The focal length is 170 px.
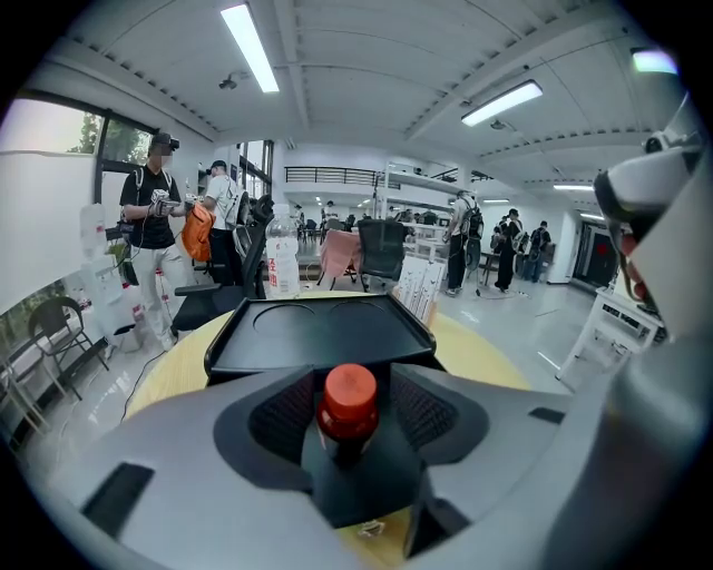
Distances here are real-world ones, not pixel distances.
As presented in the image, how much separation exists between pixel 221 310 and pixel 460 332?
1.033 m

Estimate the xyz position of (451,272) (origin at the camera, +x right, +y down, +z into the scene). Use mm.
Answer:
(1404, -186, 2286)

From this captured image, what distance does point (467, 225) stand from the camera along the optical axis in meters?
1.893

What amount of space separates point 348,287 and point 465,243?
5.722 feet

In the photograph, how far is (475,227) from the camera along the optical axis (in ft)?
6.260

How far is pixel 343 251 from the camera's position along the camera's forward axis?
75.72 inches

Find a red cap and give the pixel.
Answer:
(349, 403)

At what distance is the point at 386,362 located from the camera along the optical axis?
162mm

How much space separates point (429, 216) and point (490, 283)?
1.992 meters

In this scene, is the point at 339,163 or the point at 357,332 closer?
the point at 357,332

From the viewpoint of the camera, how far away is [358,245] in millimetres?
1866

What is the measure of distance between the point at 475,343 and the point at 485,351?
0.026 metres

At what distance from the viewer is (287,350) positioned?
0.165 meters

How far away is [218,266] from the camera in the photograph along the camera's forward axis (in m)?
1.057

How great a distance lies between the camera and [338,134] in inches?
98.89

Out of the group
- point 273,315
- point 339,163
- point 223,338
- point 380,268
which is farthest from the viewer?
point 339,163

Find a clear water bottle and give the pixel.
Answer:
(281, 261)

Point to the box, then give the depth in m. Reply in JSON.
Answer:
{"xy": [319, 341], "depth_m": 0.184}

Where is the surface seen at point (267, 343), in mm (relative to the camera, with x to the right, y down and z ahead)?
(-99, 66, 170)
